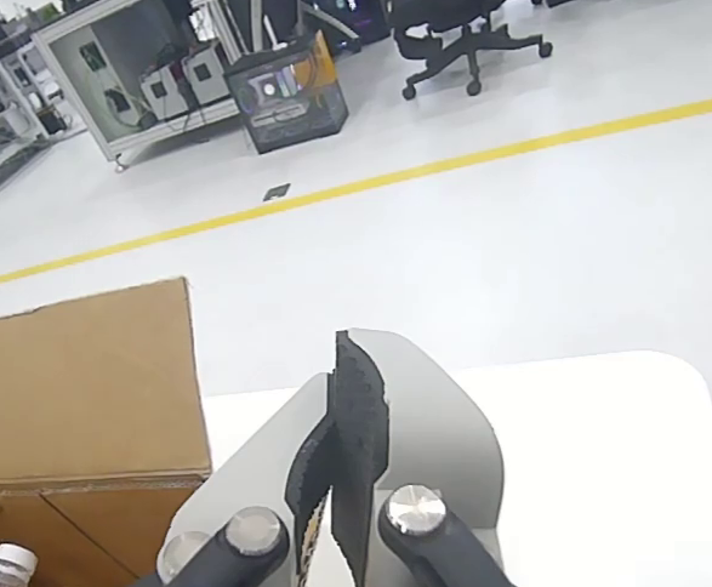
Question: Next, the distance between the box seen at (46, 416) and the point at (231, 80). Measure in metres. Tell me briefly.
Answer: The 3D distance between the box seen at (46, 416) and the point at (231, 80) comes to 2.94 meters.

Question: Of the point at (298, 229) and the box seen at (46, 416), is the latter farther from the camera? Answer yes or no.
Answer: no

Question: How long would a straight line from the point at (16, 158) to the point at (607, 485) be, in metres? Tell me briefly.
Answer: The distance from the point at (16, 158) to the point at (607, 485) is 5.76 meters.

